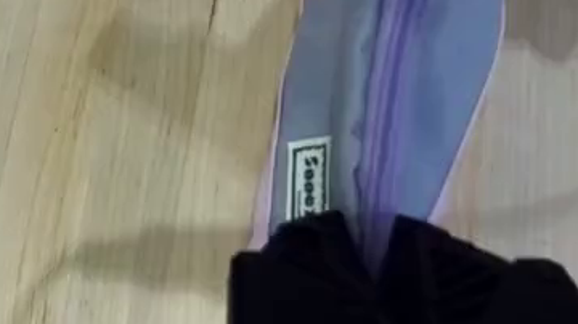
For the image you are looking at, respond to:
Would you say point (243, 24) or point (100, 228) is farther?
point (243, 24)

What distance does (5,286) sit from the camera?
0.27 meters

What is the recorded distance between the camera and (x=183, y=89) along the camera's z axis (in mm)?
290

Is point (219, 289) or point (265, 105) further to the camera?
point (265, 105)

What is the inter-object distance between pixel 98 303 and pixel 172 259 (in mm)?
41

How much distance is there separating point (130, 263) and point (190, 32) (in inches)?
4.72

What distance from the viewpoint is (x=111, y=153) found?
11.07 inches

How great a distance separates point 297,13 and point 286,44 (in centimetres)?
1.7

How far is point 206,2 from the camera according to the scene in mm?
300

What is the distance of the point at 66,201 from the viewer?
0.28 m

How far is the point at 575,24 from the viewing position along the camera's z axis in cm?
30.2

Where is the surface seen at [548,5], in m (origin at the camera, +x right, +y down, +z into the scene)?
(0.124, -0.075, 0.304)

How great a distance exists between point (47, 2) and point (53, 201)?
0.351 feet

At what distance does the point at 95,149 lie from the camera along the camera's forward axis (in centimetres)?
28.1

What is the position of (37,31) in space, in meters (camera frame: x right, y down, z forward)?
(-0.131, -0.069, 0.295)

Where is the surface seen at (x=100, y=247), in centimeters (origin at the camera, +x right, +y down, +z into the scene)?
(-9.0, 4.1, 27.0)

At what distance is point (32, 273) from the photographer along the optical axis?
26.7cm

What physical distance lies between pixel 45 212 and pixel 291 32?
0.495ft

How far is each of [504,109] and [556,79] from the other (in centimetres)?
2.9

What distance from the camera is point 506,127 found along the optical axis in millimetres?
289
